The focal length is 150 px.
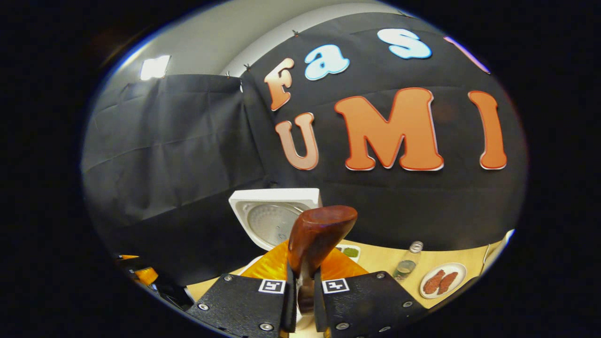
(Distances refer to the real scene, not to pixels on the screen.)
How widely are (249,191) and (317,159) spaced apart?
16.14 inches

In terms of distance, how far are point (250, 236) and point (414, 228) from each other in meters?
0.581

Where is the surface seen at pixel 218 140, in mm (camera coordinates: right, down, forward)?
(-536, -235, 848)

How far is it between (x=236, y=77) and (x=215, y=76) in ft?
0.637

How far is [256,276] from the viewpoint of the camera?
0.237 feet

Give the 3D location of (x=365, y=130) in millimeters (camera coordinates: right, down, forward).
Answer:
(226, -168, 480)

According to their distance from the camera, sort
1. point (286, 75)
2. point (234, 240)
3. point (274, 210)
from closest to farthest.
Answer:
point (274, 210) < point (286, 75) < point (234, 240)

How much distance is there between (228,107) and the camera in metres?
0.908

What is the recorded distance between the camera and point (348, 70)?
1.429 ft

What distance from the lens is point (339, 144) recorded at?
573 mm

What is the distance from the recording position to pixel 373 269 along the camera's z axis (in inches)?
15.04

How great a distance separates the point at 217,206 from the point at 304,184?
569 mm

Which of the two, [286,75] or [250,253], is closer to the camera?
[286,75]

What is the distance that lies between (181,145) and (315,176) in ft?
2.722

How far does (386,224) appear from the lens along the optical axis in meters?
0.512

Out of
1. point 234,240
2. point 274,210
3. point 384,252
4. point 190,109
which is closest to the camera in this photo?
point 274,210

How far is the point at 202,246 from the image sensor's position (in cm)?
76.3

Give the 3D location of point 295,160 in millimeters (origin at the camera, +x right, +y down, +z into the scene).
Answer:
(-35, -71, 786)

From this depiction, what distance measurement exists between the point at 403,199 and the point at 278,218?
0.434 meters

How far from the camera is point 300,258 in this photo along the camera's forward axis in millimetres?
77

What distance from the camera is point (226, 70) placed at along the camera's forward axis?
109.6cm

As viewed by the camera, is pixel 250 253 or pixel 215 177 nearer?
pixel 215 177

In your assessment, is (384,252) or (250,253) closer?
(384,252)
